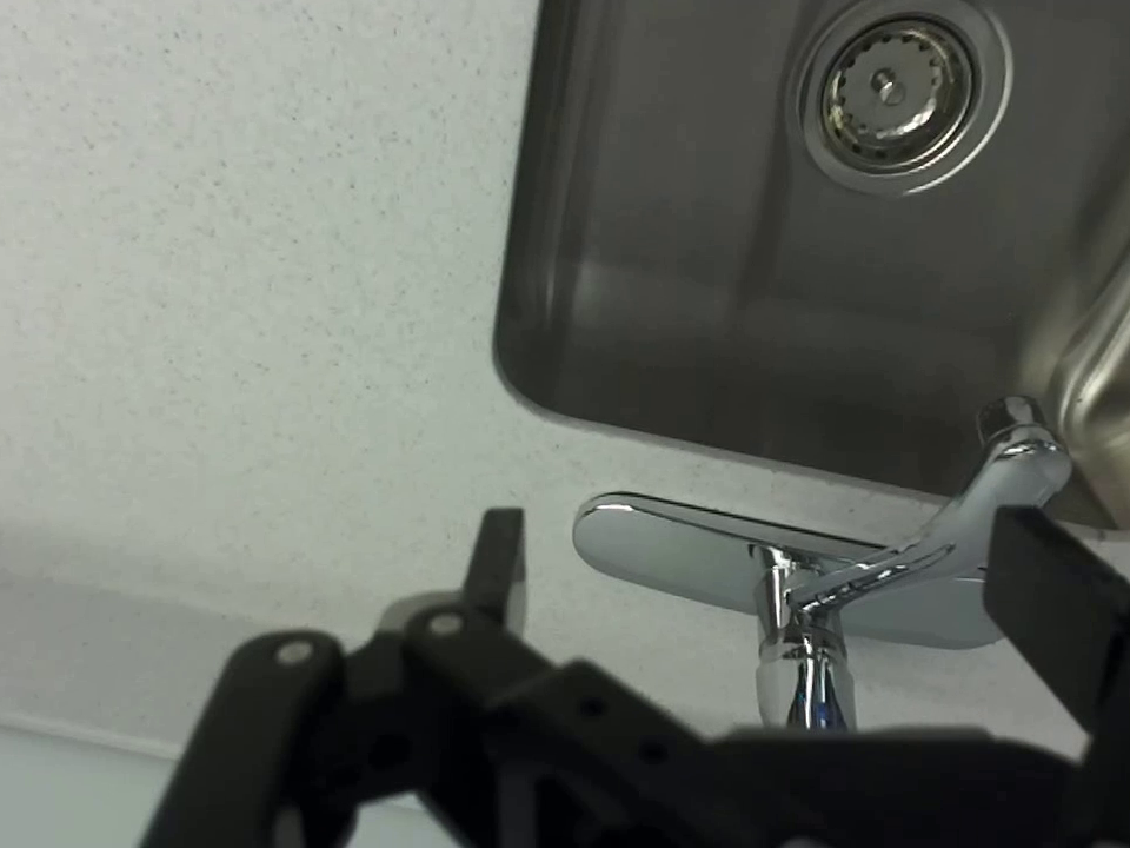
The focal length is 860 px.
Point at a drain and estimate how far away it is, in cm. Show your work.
Pixel: (898, 86)
Edges: (823, 96), (970, 96)
Apparent size = 970 - 823 = 147 px
True size ≈ 8.2 cm
Distance from the camera = focal length × true size / apparent size = 860 × 8.2 / 147 = 48.0 cm
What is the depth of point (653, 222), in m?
0.548
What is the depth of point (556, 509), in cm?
48.9
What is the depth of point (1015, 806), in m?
0.086
